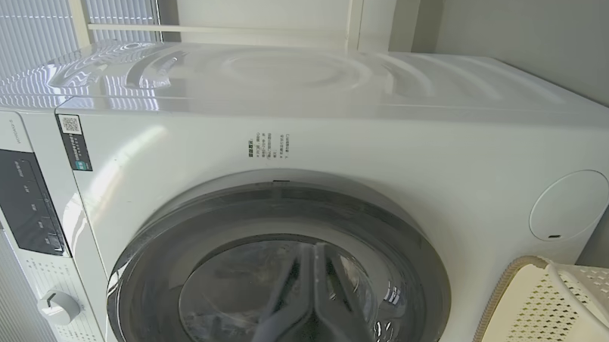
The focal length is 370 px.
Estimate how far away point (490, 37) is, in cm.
78.5
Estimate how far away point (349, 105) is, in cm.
42.2
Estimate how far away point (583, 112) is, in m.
0.451
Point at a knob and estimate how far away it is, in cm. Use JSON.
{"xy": [57, 306], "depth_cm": 48.5}
